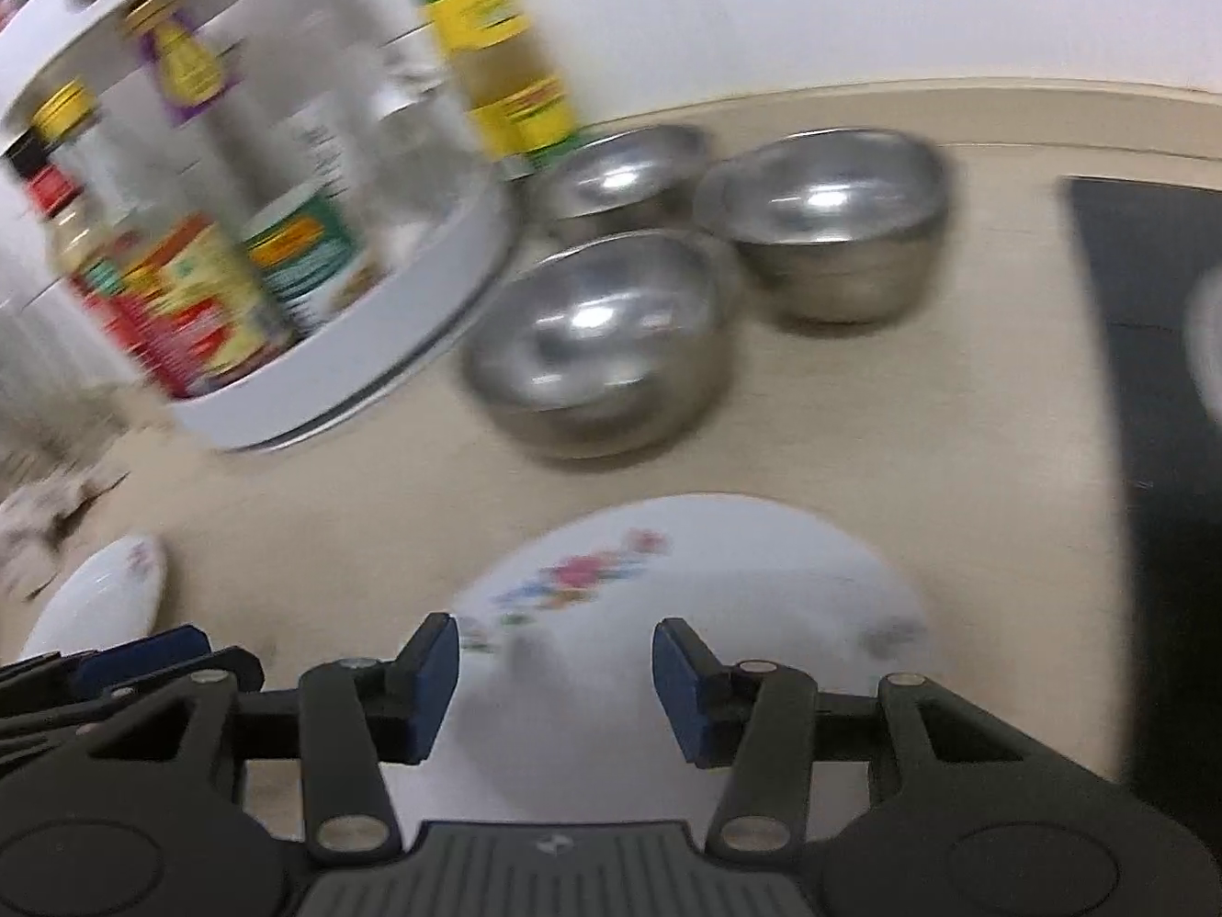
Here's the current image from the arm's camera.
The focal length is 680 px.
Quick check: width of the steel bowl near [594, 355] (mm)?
Approximately 108 mm.
